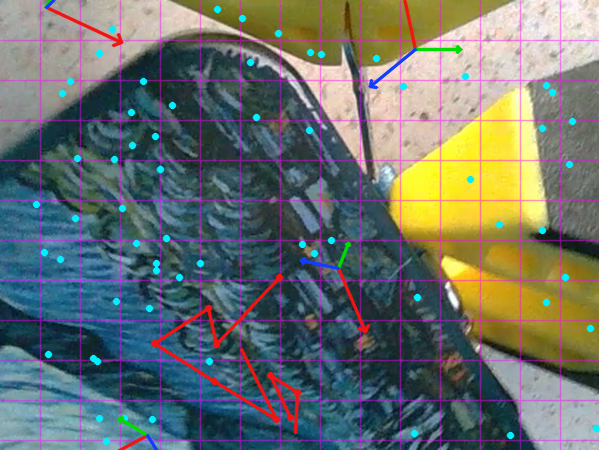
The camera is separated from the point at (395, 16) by 8cm.
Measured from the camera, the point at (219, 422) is 9cm away.
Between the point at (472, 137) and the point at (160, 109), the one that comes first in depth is the point at (160, 109).
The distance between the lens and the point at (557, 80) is 12cm.
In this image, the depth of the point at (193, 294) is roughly 9cm.
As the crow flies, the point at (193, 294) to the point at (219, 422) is 2cm.
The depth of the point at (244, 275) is 9cm.
